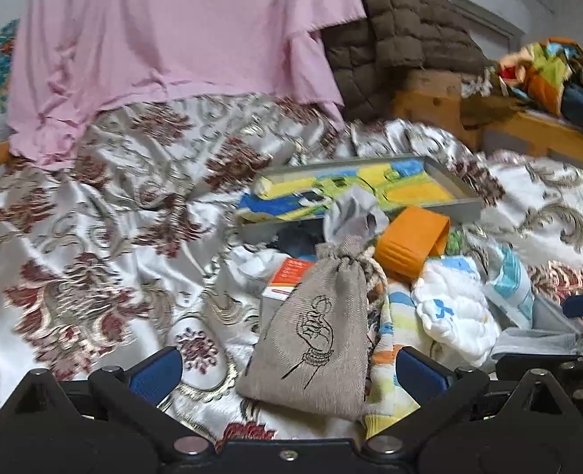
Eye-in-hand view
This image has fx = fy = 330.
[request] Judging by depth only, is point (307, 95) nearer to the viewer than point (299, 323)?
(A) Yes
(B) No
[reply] (B)
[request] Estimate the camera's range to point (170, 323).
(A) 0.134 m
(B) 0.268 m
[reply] (B)
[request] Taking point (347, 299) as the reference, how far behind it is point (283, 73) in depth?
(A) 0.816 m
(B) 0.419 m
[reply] (A)
